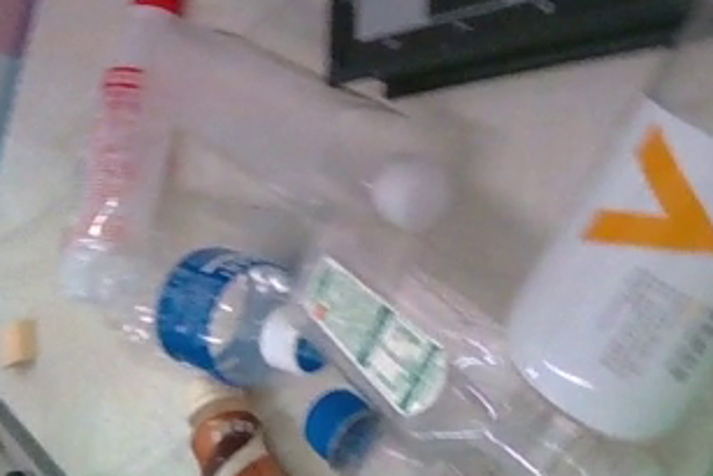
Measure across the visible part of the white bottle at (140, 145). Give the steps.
True size ~ 4.7 cm
Endpoints: (92, 135), (169, 151)
Size in the image = sqrt((169 - 92)**2 + (151 - 135)**2) = 79 px
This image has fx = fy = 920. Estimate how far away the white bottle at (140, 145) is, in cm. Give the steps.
Depth = focal length * true size / size in the image = 920 * 4.7 / 79 = 54.7 cm
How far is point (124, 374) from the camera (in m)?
0.586
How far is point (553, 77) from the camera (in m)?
0.388
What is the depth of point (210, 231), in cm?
54.3
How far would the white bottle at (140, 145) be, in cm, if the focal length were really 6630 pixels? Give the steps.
Depth = focal length * true size / size in the image = 6630 * 4.7 / 79 = 394.4 cm
